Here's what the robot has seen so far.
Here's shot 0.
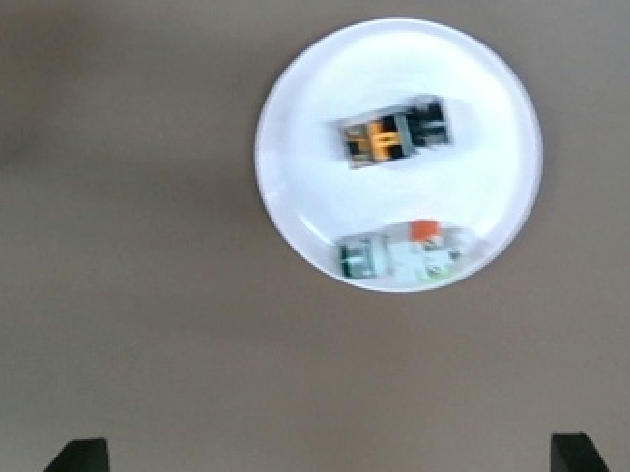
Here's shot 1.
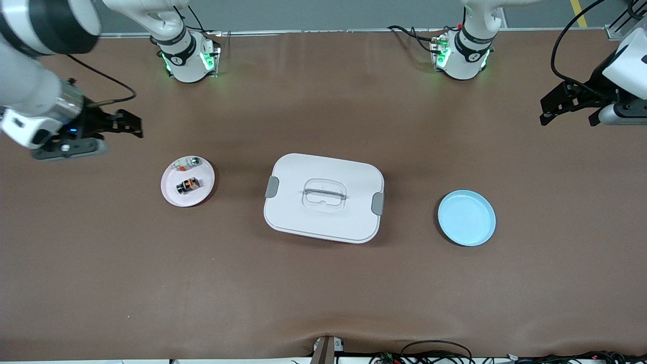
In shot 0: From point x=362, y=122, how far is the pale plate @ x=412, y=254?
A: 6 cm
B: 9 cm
B
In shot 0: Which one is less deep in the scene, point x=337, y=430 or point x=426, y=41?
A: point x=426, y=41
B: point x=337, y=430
A
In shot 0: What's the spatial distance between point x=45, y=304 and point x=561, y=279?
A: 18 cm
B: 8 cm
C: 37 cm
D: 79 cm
C
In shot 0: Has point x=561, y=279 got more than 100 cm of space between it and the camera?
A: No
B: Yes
A
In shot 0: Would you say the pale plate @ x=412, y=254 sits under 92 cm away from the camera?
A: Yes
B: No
A
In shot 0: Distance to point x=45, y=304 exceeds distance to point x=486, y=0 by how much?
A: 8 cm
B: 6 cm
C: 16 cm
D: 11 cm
D
